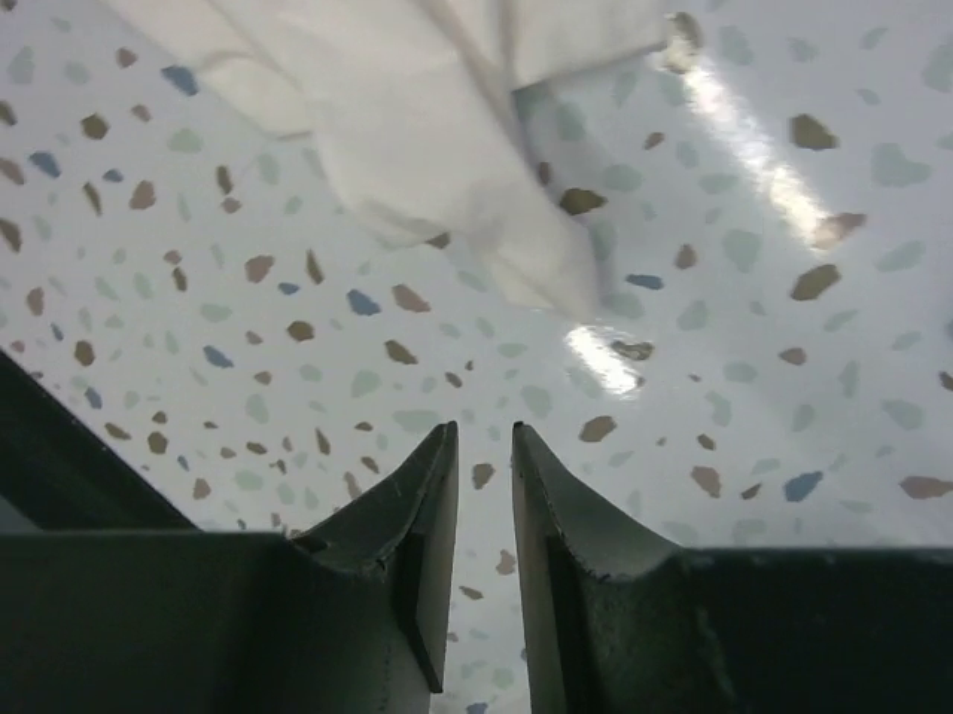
Question: How far is the fingertip position from the cloth at x=398, y=85 (mm)?
Answer: 158 mm.

